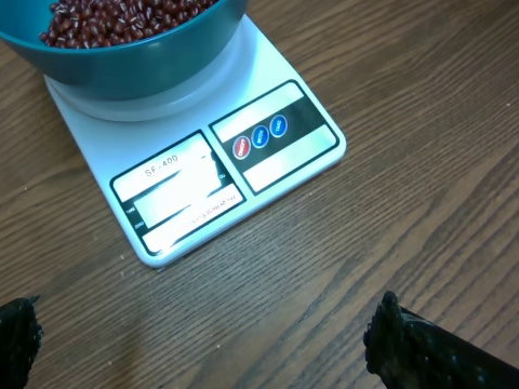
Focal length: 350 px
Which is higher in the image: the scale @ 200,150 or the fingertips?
the scale @ 200,150

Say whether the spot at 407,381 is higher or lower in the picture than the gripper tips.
lower

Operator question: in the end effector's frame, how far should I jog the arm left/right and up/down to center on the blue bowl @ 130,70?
38 mm to the left / 52 mm up

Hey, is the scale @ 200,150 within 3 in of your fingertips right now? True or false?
false

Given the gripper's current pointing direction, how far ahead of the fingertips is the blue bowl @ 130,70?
110 mm

